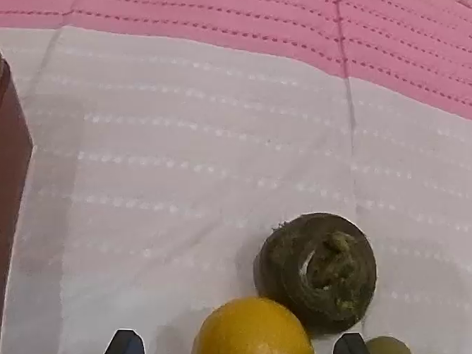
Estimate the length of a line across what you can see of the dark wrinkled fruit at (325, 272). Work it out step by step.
True span ≈ 4.2 cm
Opposite edges: (272, 233), (368, 305)
Apparent span = √((368 − 272)² + (305 − 233)²) = 120 px
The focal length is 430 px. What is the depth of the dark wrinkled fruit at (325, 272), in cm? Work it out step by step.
Distance = focal length × true span / apparent span = 430 × 4.2 / 120 = 15.1 cm
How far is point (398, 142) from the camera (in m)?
0.205
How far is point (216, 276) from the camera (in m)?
0.158
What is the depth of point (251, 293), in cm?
15.7
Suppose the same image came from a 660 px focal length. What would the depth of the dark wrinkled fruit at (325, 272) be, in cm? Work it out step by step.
Distance = focal length × true span / apparent span = 660 × 4.2 / 120 = 23.1 cm
